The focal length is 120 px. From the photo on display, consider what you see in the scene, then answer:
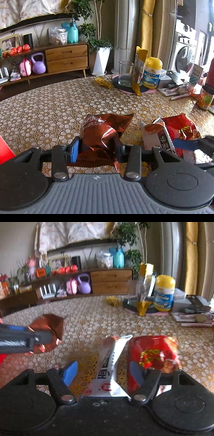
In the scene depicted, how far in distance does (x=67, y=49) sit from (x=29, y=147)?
1278 millimetres

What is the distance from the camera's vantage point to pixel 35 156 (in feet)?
0.240

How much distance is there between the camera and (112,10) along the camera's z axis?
1.234 metres

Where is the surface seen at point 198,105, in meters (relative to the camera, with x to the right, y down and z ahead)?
(0.344, -0.008, 0.367)

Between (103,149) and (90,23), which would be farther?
(90,23)

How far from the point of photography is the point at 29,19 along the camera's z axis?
0.984 meters

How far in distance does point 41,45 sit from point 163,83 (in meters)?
1.573

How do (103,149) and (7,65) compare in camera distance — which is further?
(7,65)

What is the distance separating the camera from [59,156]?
7.8 cm

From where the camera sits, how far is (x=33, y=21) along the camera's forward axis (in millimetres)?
1032

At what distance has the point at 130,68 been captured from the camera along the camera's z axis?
377 mm

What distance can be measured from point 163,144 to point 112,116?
0.357ft

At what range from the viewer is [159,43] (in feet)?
4.082

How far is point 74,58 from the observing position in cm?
131.7

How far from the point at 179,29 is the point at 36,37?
6.241 ft

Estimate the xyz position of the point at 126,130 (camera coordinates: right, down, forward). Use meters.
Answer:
(0.044, 0.053, 0.268)

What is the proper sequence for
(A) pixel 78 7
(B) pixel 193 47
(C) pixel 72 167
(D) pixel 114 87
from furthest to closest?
(B) pixel 193 47
(A) pixel 78 7
(D) pixel 114 87
(C) pixel 72 167

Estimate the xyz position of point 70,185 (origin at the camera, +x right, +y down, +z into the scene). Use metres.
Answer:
(-0.018, 0.040, 0.051)

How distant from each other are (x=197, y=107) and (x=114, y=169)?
1.231 ft

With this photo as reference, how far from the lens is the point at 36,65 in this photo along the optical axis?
3.915 feet

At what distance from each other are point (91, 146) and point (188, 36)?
2.055 meters

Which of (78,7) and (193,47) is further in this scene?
(193,47)

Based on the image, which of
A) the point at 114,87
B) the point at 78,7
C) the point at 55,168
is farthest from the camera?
the point at 78,7
